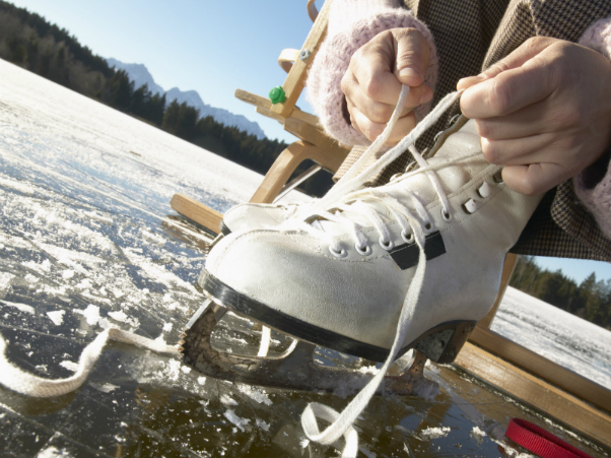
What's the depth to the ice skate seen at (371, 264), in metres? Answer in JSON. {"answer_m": 0.452}
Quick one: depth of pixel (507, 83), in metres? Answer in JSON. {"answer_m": 0.386}
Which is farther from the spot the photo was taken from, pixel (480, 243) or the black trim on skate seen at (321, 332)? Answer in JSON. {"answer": "pixel (480, 243)"}
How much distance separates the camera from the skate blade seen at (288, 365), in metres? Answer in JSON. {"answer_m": 0.465}
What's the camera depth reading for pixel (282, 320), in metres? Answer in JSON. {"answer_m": 0.411}
